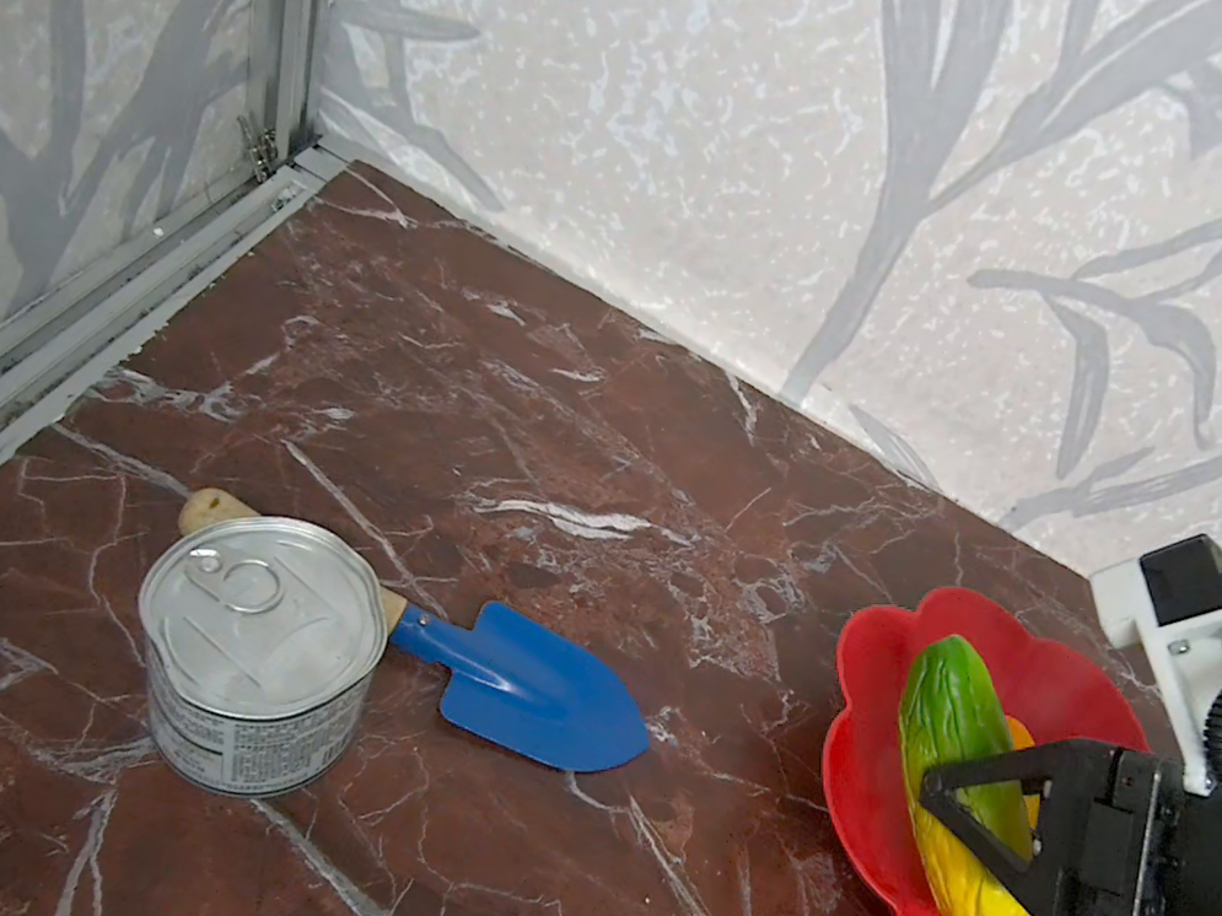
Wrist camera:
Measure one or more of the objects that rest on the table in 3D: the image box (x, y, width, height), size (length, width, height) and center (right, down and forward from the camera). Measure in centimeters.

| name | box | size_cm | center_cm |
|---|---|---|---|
| silver tin can | [139, 517, 248, 279] | [7.8, 7.1, 6.1] | [-12.6, 7.5, 30.6] |

